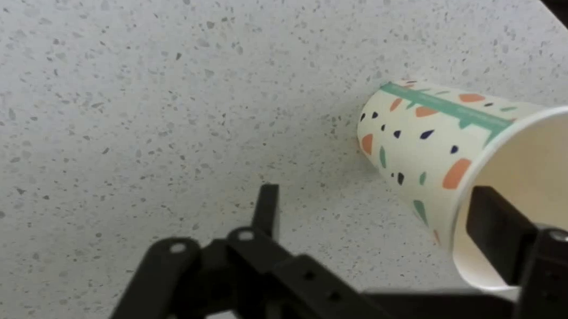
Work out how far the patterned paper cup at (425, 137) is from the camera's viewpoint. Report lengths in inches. Around 6.9 inches.
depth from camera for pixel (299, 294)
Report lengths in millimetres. Looks like 85 millimetres.
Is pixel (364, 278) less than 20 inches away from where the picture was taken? yes
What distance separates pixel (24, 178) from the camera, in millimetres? That's 204 millimetres.
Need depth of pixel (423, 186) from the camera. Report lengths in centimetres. Roughly 16.8 centimetres from the viewpoint.
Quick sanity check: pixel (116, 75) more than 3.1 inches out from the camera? yes
